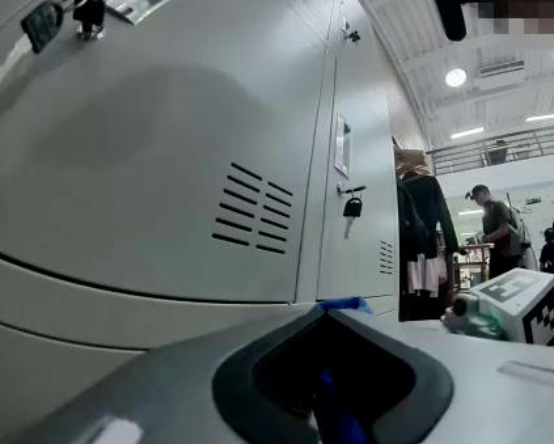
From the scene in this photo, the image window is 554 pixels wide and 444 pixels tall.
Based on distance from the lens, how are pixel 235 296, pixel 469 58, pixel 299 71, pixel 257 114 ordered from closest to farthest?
1. pixel 235 296
2. pixel 257 114
3. pixel 299 71
4. pixel 469 58

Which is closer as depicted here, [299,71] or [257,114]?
[257,114]

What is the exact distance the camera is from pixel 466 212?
329.3cm

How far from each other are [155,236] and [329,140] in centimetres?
22.0

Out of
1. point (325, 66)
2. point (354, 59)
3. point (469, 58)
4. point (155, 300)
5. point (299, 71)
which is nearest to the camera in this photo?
point (155, 300)

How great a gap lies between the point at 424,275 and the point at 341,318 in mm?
1711

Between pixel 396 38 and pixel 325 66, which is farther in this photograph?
pixel 396 38

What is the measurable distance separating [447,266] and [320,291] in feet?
5.930

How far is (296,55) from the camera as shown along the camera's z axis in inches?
8.42

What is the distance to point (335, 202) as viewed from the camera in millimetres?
234

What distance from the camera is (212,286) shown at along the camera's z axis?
0.128 m

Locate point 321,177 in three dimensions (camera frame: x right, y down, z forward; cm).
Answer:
(5.0, -5.1, 21.8)

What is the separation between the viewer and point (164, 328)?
0.104 m

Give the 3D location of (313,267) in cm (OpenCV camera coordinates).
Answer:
(3.6, 4.6, 19.3)

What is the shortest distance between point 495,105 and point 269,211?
230.56 inches

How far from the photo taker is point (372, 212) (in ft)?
1.004

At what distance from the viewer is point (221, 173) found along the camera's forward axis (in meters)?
0.141

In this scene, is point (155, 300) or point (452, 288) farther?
point (452, 288)

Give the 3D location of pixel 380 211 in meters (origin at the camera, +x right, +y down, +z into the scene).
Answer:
(0.190, -0.019, 0.332)

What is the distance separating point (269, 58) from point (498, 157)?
5.410 meters

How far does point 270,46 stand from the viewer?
0.598ft

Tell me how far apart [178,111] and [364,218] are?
0.875 feet

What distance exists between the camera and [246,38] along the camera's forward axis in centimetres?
16.1
